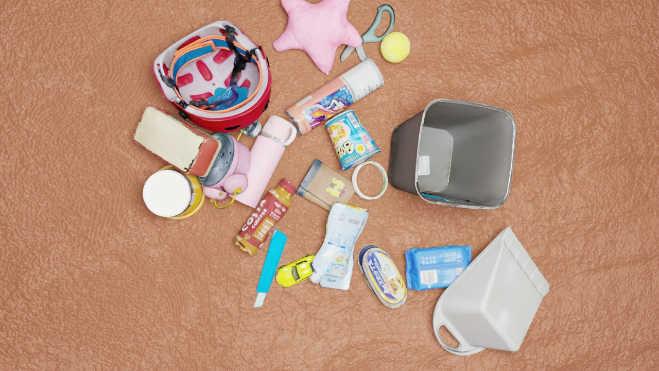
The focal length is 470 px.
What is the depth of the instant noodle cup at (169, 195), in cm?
96.9
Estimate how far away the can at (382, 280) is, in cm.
105.9
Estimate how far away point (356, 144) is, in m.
0.98
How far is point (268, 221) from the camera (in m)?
0.99
